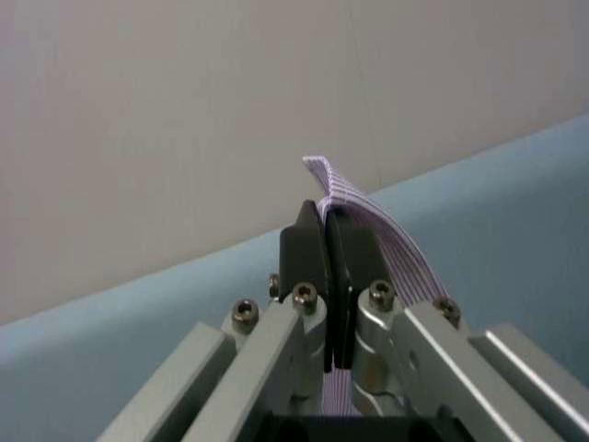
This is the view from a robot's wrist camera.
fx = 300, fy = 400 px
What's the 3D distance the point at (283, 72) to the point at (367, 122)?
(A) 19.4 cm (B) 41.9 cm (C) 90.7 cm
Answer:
A
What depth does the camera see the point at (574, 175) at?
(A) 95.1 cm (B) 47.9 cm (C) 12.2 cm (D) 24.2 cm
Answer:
B
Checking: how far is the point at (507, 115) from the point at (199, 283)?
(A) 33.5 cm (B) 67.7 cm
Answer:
B
